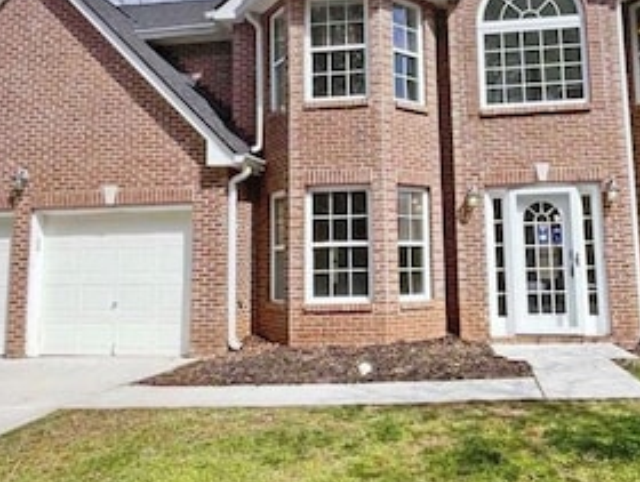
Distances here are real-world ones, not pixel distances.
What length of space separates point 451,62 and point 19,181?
793 centimetres

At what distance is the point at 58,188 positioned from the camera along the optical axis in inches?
459

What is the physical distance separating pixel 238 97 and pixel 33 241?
4.48 meters

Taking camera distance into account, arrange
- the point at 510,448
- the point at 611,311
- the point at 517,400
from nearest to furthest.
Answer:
the point at 510,448, the point at 517,400, the point at 611,311

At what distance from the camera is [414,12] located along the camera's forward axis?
1136 cm

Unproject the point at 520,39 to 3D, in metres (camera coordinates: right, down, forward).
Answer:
(3.70, -3.71, 11.09)

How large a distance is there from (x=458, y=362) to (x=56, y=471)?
528 cm

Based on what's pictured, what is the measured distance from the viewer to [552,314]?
10741 mm

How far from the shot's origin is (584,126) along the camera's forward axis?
420 inches

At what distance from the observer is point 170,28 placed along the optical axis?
1350 cm

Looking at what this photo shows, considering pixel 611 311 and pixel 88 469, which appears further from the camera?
pixel 611 311

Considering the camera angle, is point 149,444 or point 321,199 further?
point 321,199

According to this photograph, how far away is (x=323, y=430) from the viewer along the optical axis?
20.6 ft

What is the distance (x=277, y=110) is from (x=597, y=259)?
631cm

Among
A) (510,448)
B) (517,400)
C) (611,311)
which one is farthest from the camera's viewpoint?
(611,311)

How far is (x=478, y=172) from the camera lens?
36.2 ft

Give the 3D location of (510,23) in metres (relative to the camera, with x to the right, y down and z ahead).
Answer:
(3.53, -4.02, 11.11)

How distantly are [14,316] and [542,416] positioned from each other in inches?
359

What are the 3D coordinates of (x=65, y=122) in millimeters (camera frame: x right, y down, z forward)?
(-4435, -2162, 11754)

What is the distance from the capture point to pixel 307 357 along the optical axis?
10.1 metres

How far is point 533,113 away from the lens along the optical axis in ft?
35.7

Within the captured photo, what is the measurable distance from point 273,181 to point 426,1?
4391 millimetres

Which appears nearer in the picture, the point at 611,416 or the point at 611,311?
the point at 611,416
